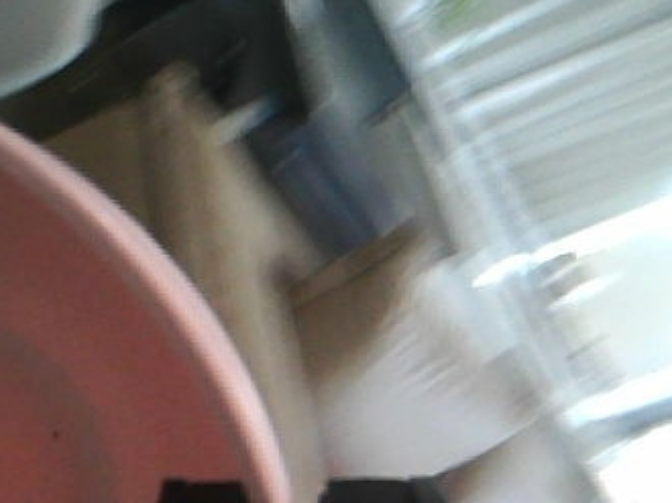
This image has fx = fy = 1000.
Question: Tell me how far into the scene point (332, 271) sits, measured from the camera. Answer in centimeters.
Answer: 175.4

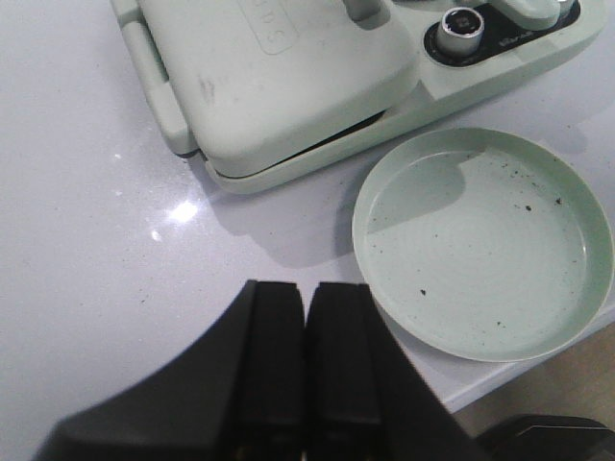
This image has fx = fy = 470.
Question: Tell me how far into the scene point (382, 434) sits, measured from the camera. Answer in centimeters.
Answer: 6.7

